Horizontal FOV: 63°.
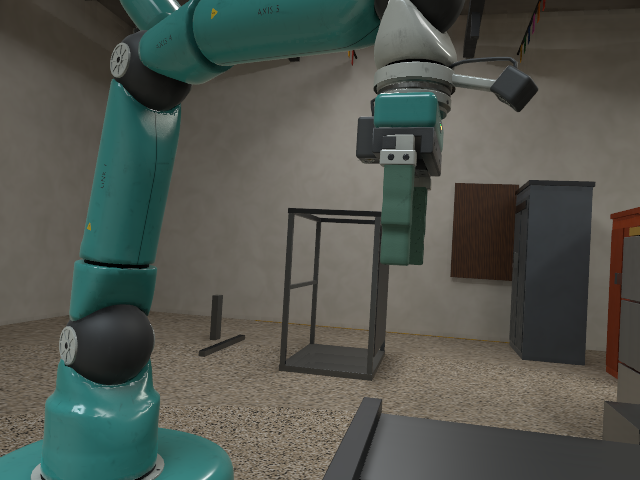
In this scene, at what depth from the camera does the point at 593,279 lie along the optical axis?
7.41m

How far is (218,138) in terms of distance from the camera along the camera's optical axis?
342.20 inches

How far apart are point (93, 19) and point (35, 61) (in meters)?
1.53

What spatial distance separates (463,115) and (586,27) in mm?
2083

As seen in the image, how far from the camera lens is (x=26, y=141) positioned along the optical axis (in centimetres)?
689.0

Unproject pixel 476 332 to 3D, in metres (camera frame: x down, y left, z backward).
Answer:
(1.361, -2.303, -7.718)

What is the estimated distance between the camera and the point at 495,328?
766.4 cm

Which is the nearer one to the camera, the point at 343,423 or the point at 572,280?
the point at 343,423

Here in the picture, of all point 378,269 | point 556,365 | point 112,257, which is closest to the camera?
point 112,257

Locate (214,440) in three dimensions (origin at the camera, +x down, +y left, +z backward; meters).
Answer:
(1.200, 0.631, -3.138)

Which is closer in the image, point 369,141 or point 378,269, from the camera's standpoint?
point 369,141

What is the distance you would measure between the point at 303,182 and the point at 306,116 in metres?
1.06

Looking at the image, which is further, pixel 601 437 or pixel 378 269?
pixel 378 269

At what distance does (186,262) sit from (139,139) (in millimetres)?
8317

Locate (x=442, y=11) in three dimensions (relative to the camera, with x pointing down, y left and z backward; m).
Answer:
(-0.187, -0.100, -0.430)

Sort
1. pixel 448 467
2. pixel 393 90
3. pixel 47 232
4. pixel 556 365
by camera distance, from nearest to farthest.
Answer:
pixel 393 90 → pixel 448 467 → pixel 556 365 → pixel 47 232

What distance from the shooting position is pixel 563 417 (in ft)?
13.21

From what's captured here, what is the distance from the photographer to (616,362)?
5.54 metres

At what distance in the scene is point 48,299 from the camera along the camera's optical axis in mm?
7434

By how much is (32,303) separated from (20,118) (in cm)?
246.1

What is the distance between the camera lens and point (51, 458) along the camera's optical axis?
678mm

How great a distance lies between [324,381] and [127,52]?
14.254 feet

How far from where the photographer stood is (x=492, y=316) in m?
7.68
